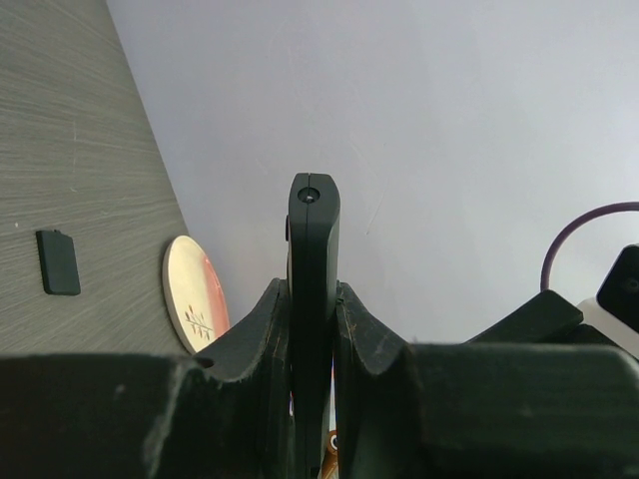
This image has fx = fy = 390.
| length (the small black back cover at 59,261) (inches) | 2.4 |
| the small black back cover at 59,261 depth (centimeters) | 34.3 |
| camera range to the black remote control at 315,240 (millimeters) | 95 |
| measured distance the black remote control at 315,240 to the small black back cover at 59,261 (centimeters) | 33.8 |
